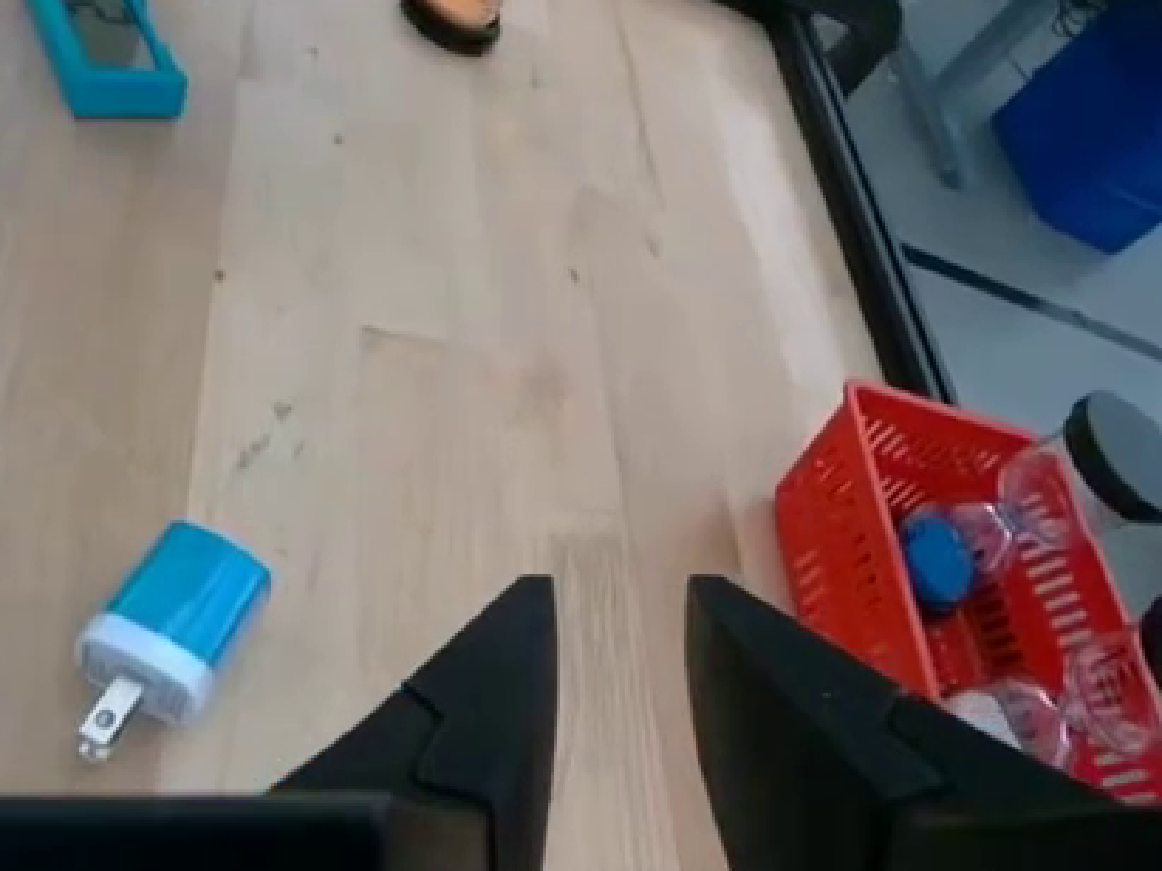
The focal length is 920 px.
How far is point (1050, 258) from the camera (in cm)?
266.8
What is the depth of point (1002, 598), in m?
0.349
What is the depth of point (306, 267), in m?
0.301
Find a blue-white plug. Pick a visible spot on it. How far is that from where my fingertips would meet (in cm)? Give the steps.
Where the fingertips would meet: pixel (618, 610), depth ≈ 10.9 cm
Blue-white plug: pixel (159, 637), depth ≈ 19.3 cm
Forward = object depth - fingertip depth = 19.3 - 10.9 = 8.4 cm
Right of the fingertips ≈ -8.9 cm
Down from the fingertips ≈ 2.0 cm
Straight-line distance = √(forward² + right² + down²) = √(8.4² + (-8.9)² + 2.0²) = 12.4 cm
